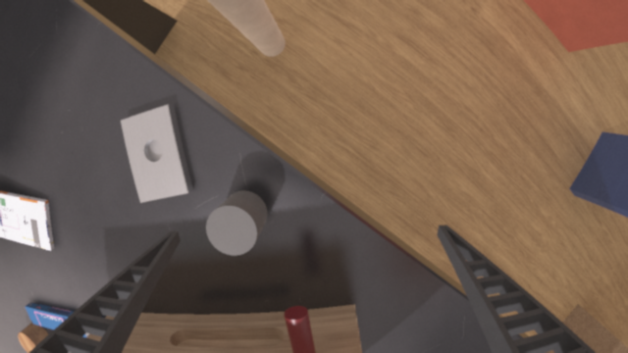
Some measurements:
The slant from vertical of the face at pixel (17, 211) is 81°.
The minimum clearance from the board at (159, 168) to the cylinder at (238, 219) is 2.4 centimetres.
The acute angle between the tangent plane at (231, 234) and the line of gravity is 90°.
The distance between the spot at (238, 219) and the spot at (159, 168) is 7.3 centimetres.
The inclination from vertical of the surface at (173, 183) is 90°.
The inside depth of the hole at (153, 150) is 0.6 centimetres.
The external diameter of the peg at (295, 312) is 1.3 centimetres.
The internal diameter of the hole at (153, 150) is 1.5 centimetres.
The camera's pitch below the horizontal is 79°.
